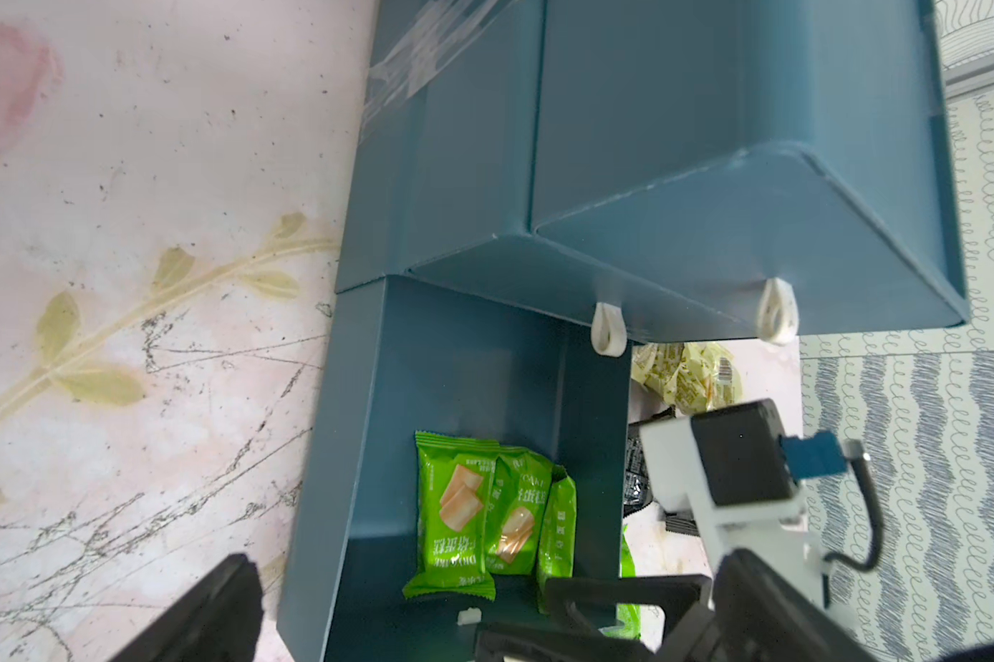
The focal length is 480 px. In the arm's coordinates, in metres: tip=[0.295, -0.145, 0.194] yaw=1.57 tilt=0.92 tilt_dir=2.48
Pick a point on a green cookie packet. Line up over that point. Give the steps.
Green cookie packet: pixel (453, 459)
Where the gripper would land: (257, 487)
Gap right in the picture ≈ 0.102 m
Gap up in the picture ≈ 0.008 m
Picture right, in the arm's axes = (cos(yaw), sin(yaw)) = (cos(1.57), sin(1.57)) = (0.001, 1.000)
Picture up, in the arm's axes = (-sin(yaw), cos(yaw)) = (-1.000, 0.001)
Move = gap right * picture right + gap up * picture up = 0.102 * (0.001, 1.000) + 0.008 * (-1.000, 0.001) = (-0.008, 0.102) m
New position = tip + move = (0.295, -0.145) + (-0.008, 0.102) = (0.287, -0.043) m
Length of the move = sqrt((-0.008)^2 + 0.102^2) = 0.102 m
Lined up to begin with (within 0.02 m)? 0.102 >= 0.02, so no
